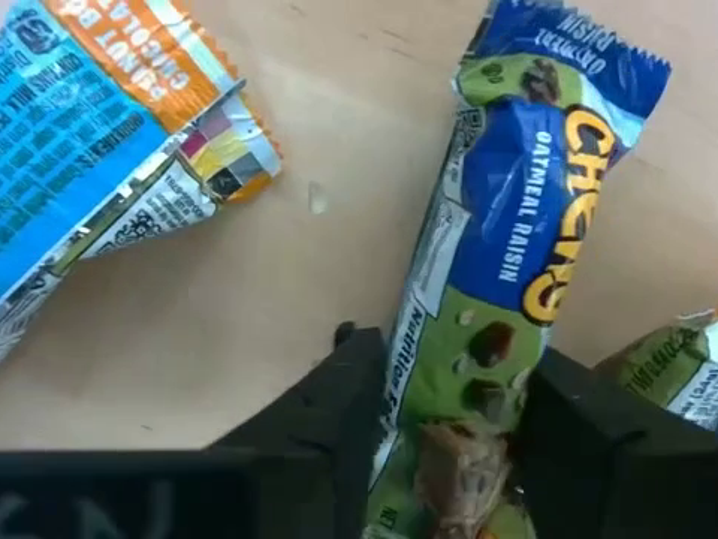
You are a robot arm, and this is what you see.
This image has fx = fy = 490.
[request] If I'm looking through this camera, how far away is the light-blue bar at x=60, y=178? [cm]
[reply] 7.7
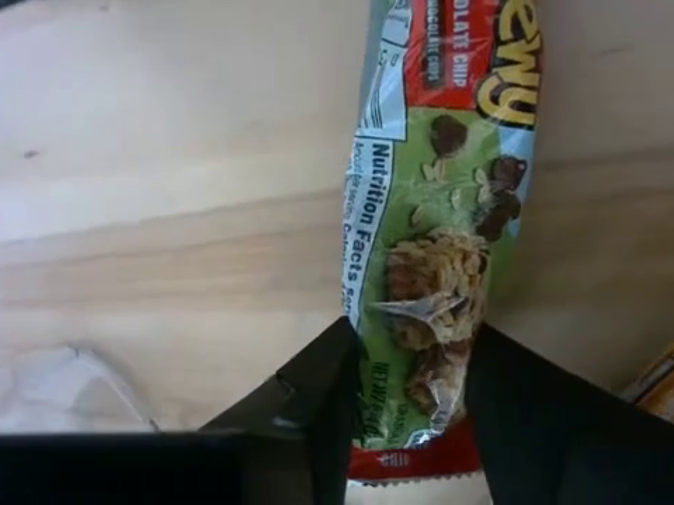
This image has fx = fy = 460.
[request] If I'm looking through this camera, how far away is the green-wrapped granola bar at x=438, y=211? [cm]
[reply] 8.4
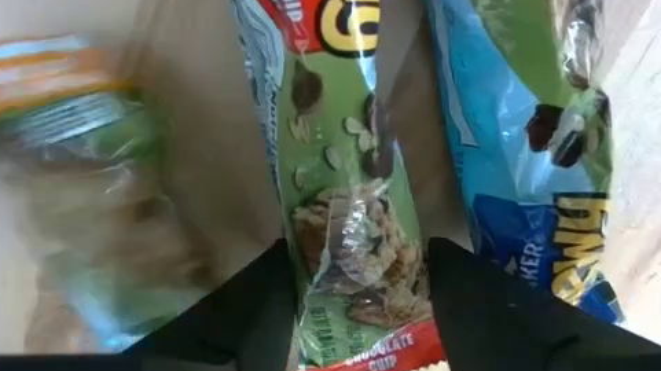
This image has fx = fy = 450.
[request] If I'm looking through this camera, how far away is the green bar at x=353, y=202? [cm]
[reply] 8.2
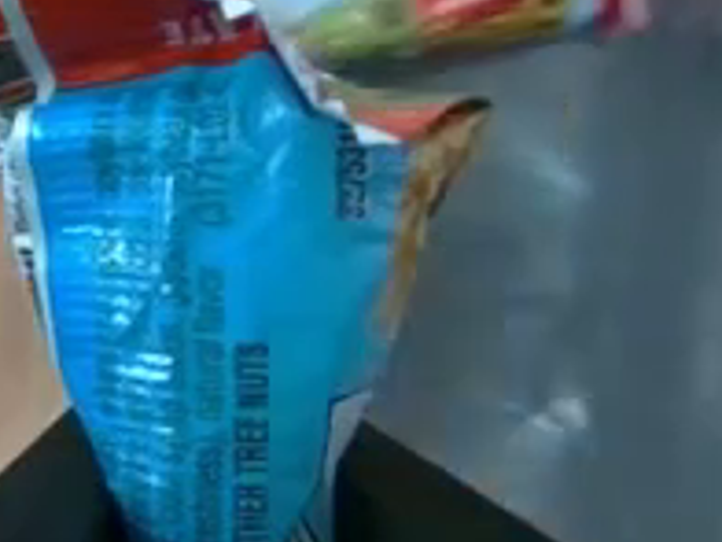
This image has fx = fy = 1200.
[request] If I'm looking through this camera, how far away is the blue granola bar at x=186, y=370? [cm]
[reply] 8.1
